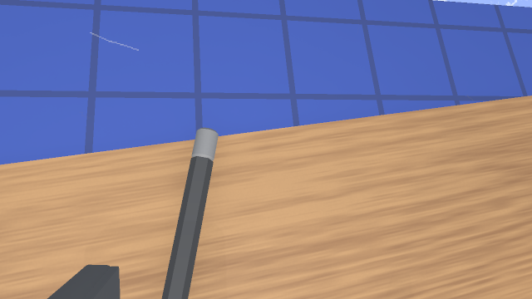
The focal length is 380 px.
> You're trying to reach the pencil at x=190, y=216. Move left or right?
left
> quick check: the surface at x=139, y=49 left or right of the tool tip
left
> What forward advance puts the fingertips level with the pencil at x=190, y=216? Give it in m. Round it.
roughly 0.05 m
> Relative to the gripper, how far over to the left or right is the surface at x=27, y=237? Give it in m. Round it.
left: 0.11 m
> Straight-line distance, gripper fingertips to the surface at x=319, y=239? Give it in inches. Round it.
roughly 3 in
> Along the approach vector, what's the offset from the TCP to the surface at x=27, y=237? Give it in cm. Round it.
roughly 5 cm
